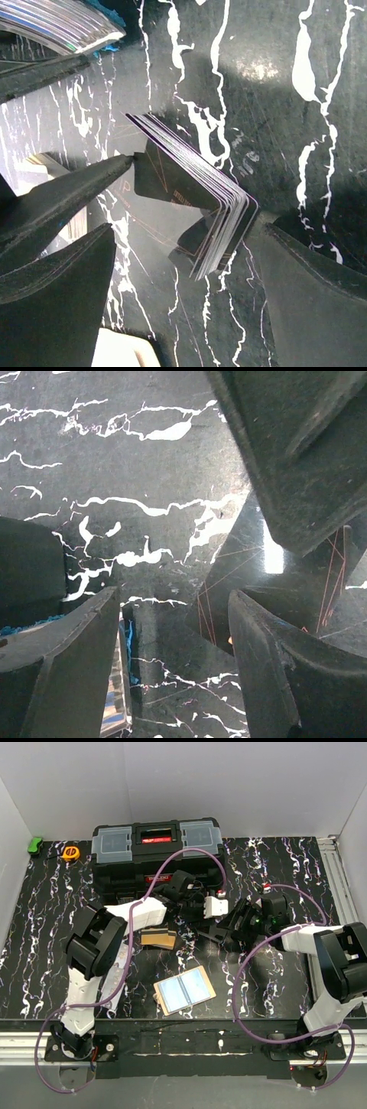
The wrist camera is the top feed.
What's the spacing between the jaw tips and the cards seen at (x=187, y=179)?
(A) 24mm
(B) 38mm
A

